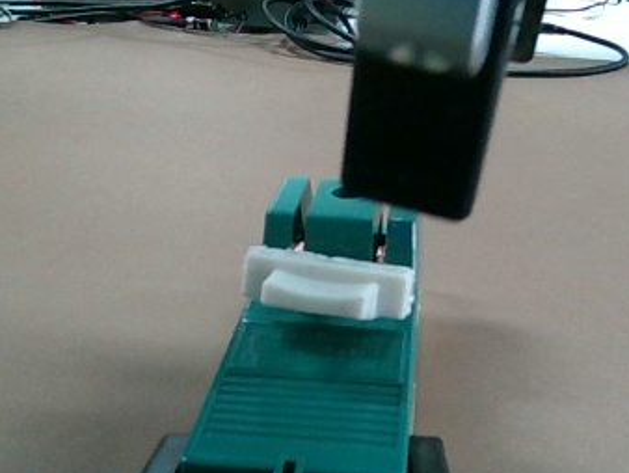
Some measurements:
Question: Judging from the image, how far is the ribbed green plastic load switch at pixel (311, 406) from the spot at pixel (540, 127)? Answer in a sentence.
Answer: Measured in 3D, the distance from the ribbed green plastic load switch at pixel (311, 406) to the spot at pixel (540, 127) is 0.313 m.

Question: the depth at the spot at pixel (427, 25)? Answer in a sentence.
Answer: From where the picture was taken, the spot at pixel (427, 25) is about 0.111 m away.

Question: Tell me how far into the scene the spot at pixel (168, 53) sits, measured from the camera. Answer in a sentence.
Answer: The distance between the lens and the spot at pixel (168, 53) is 0.567 m.

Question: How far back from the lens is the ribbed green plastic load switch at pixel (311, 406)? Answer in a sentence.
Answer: From where the picture was taken, the ribbed green plastic load switch at pixel (311, 406) is about 0.146 m away.

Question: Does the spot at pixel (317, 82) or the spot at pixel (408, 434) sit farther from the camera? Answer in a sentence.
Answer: Ranking the spot at pixel (317, 82) and the spot at pixel (408, 434) by depth, the farther comes out as the spot at pixel (317, 82).

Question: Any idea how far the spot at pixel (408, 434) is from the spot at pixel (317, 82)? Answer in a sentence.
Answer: The spot at pixel (408, 434) and the spot at pixel (317, 82) are 0.384 m apart.

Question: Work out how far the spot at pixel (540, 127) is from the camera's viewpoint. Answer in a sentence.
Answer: In camera coordinates, the spot at pixel (540, 127) has a depth of 0.413 m.

